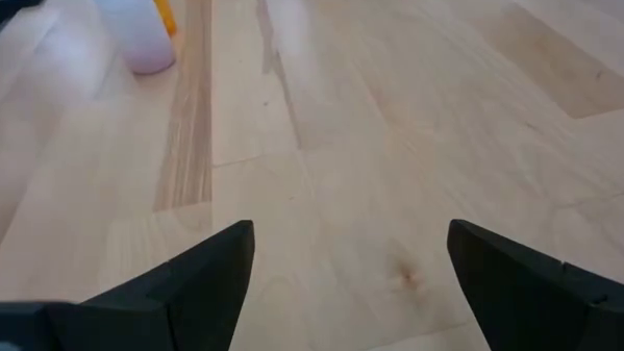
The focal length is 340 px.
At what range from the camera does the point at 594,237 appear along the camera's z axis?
127 millimetres

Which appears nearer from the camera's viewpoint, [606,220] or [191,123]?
[606,220]

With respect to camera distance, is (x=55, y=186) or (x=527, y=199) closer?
(x=527, y=199)

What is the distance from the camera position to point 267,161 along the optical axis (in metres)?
0.17

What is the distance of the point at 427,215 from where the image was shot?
140 millimetres

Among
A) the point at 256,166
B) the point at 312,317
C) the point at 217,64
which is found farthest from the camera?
the point at 217,64

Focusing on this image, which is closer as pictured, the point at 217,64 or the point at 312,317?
the point at 312,317

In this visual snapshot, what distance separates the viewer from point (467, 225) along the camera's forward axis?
0.323 ft

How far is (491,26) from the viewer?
235 millimetres

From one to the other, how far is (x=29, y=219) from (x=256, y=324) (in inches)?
4.85

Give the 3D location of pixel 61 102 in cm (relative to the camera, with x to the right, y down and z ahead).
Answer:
(-16.1, -4.7, 21.7)

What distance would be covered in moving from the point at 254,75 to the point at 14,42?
0.22 m

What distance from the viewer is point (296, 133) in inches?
7.07

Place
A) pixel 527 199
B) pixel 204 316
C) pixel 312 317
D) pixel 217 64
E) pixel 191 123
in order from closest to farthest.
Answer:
pixel 204 316 → pixel 312 317 → pixel 527 199 → pixel 191 123 → pixel 217 64

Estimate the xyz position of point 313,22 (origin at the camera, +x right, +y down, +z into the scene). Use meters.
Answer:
(0.001, -0.119, 0.260)

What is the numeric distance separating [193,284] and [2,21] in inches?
15.30

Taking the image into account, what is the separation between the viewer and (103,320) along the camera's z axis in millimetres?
44

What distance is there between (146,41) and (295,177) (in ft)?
0.47

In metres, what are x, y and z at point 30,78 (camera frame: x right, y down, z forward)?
(-0.199, -0.069, 0.240)

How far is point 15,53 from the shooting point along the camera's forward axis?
0.872ft

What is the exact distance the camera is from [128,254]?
0.14 m

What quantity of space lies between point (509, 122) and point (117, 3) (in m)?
0.23

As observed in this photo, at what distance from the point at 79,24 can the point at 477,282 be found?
35.7 centimetres
